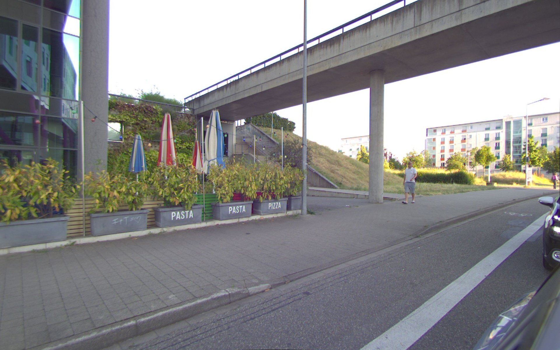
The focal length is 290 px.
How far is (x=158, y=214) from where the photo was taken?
646 centimetres

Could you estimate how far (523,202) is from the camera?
45.2 feet

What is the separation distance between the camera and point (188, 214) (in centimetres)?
669

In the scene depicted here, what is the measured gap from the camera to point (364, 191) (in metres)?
17.2

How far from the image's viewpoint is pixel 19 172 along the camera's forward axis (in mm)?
4826

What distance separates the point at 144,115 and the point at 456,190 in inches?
827

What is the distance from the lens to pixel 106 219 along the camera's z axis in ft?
18.4

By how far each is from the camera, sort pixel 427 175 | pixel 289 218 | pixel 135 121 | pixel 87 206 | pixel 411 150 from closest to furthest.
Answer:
pixel 87 206 → pixel 289 218 → pixel 135 121 → pixel 427 175 → pixel 411 150

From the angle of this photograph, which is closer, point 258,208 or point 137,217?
point 137,217

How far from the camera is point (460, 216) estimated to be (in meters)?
8.71

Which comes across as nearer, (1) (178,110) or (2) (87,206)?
(2) (87,206)

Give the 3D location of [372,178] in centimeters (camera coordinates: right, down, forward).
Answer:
(412, 27, 1245)

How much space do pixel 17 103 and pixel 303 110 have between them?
36.5ft

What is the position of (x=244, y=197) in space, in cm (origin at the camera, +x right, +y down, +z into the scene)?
(-89, 71, 824)

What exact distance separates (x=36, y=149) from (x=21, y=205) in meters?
8.38

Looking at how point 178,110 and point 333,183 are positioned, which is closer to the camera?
point 333,183

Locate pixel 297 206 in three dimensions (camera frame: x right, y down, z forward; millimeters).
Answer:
(832, 1269, 11131)

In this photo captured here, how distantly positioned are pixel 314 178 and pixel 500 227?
1410cm

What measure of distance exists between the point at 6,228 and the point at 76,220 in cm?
116

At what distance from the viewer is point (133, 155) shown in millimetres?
15433

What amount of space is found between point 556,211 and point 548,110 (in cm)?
10366

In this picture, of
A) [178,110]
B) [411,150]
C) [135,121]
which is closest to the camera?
[135,121]

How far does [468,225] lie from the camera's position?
7.96 m
